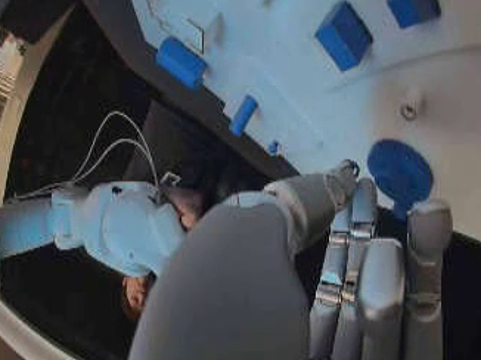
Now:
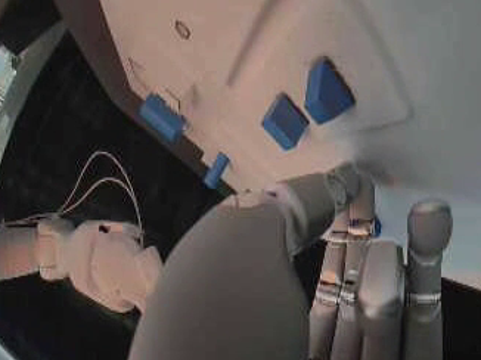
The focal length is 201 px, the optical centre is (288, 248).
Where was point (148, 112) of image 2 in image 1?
[165, 59]
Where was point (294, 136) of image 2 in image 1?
[358, 51]
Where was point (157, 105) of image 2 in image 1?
[174, 49]
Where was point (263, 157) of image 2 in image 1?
[300, 96]
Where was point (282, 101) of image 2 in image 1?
[343, 10]
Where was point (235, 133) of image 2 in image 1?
[267, 69]
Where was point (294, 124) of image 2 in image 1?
[358, 38]
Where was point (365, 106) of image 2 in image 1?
[449, 22]
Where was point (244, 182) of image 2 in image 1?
[271, 132]
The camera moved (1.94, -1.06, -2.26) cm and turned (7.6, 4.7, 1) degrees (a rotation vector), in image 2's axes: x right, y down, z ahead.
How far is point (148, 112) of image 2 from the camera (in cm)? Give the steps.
Match in image 1: (165, 59)
Lens distortion: too large to triangulate
Estimated depth ~ 19.2 cm
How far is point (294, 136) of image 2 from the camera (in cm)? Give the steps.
Match in image 1: (358, 51)
Lens distortion: too large to triangulate
Estimated depth ~ 10.2 cm
